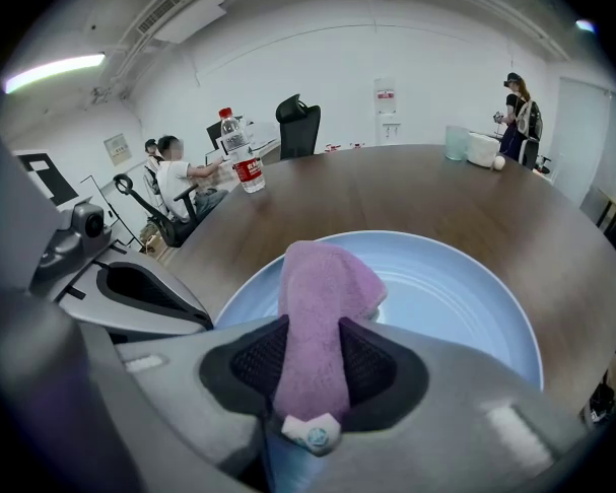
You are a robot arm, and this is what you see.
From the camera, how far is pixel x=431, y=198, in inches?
approximately 8.7 inches
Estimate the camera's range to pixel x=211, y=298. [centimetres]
approximately 17.7 centimetres
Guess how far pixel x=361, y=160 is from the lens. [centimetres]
approximately 42.2 centimetres
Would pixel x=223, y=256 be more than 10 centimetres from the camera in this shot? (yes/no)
yes
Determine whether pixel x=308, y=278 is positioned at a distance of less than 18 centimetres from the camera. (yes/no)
yes
